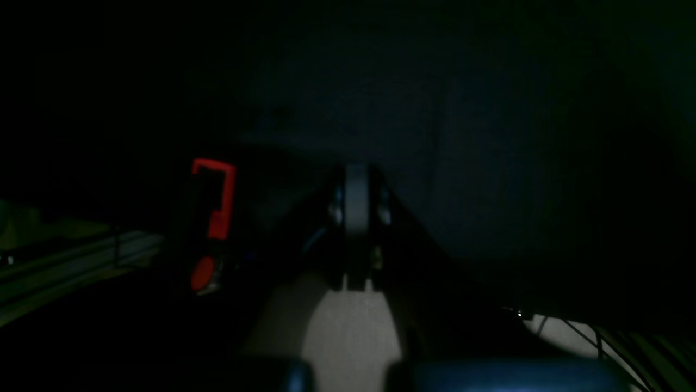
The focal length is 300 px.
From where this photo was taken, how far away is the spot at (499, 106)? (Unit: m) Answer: The spot at (499, 106) sits about 0.17 m away.
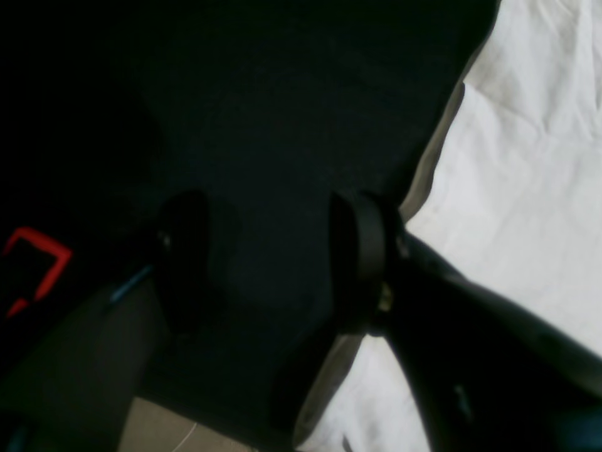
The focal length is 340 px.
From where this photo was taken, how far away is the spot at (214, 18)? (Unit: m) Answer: The spot at (214, 18) sits about 0.18 m away.
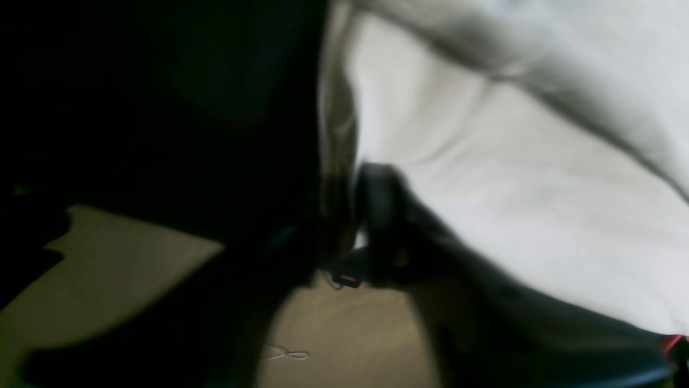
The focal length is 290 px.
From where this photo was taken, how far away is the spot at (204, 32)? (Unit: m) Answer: The spot at (204, 32) sits about 0.09 m away.
